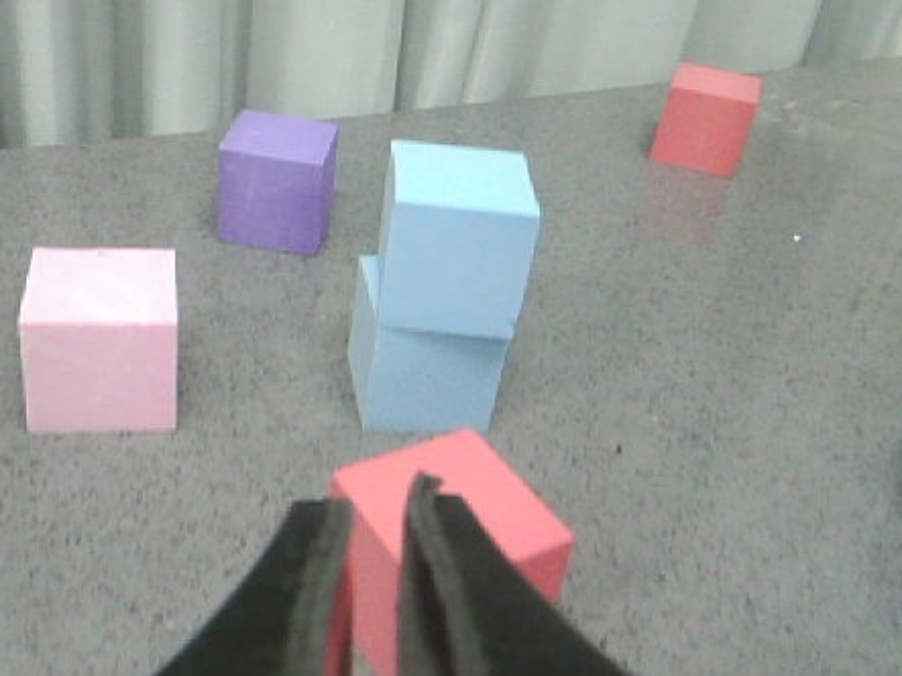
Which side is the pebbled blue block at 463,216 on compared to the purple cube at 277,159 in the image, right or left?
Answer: right
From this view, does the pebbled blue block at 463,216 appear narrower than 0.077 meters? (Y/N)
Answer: Y
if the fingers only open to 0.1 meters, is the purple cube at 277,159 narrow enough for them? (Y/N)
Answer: Y
